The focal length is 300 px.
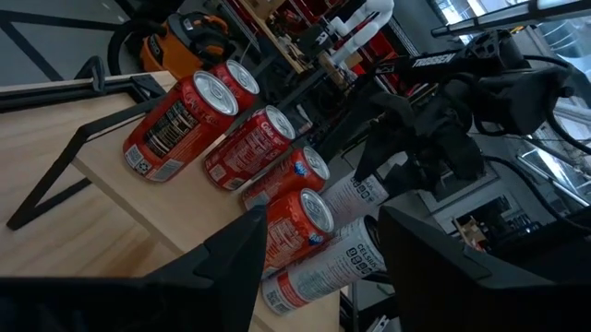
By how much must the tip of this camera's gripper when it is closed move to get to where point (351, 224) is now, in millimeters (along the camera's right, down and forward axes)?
(48, 41, 213)

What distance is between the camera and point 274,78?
3.141 m

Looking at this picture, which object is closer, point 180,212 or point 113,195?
point 113,195

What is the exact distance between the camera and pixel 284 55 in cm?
252.0

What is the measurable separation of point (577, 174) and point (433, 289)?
5.444 m

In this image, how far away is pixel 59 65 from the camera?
1576 mm

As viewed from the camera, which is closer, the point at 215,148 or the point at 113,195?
the point at 113,195

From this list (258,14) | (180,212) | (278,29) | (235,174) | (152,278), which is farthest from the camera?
(278,29)

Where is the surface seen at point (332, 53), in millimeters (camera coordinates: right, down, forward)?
(299, -975, 2513)

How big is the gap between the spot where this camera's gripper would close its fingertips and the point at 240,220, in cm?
3.4

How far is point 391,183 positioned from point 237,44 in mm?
2991

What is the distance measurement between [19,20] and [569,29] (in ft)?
15.009

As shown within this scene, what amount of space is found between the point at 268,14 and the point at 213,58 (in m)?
0.721

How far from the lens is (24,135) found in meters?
0.395

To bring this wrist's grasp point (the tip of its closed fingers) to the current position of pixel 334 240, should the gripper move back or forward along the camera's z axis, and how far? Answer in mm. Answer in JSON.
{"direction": "forward", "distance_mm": 211}

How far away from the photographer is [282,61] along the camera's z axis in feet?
9.723

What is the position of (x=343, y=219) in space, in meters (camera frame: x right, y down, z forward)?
(0.061, 0.069, 0.403)

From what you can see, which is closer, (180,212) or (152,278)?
(152,278)

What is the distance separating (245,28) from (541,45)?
3.263 meters

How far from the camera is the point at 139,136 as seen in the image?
0.295 meters

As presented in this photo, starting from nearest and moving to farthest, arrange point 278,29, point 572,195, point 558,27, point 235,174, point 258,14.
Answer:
point 235,174
point 258,14
point 278,29
point 558,27
point 572,195

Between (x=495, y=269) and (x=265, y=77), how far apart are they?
10.524ft

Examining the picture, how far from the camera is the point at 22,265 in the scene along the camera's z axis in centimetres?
31.7

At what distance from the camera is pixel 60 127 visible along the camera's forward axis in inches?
17.35

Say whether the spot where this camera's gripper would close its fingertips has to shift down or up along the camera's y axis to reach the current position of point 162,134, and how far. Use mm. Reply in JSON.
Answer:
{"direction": "up", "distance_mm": 52}

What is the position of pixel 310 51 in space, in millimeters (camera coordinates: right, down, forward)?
(117, -1034, 2623)

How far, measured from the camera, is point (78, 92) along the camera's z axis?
482 millimetres
